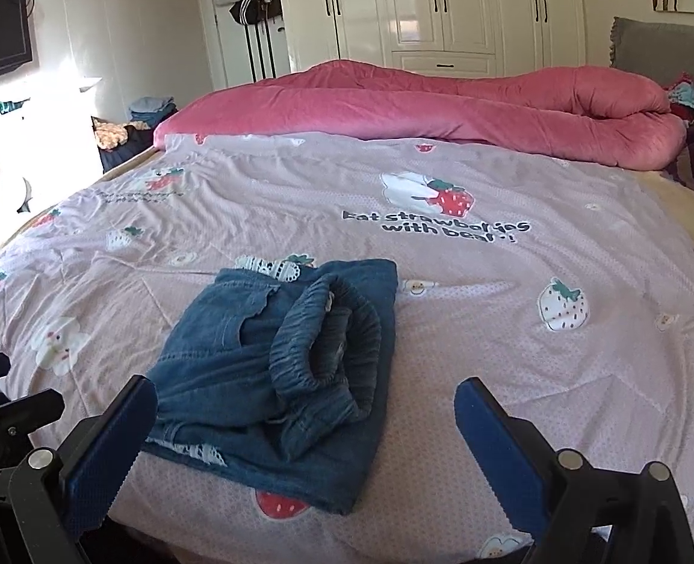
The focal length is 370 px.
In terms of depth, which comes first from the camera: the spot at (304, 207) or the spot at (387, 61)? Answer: The spot at (304, 207).
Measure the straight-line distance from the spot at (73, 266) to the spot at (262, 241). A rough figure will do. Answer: 30 cm.
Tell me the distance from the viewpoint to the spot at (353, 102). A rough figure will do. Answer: 82 cm.
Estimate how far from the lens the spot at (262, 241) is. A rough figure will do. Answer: 47 cm.
